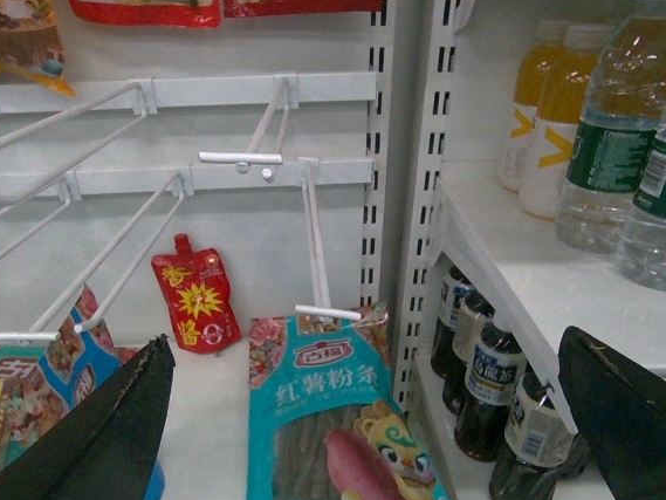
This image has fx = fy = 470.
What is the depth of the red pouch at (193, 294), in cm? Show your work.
Actual size ≈ 9.0 cm
Edges: (166, 303), (229, 283)
Size in pixels = √((229 - 166)² + (303 - 283)²) = 66 px
Distance from the camera = focal length × actual size / size in pixels = 470 × 9.0 / 66 = 64.1 cm
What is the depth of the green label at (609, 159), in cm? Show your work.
Actual size ≈ 5.1 cm
Edges: (606, 191), (613, 130)
Size in pixels = √((613 - 606)² + (191 - 130)²) = 61 px
Distance from the camera = focal length × actual size / size in pixels = 470 × 5.1 / 61 = 39.3 cm
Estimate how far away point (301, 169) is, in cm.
55.1
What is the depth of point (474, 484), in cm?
54.8
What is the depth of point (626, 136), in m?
0.372
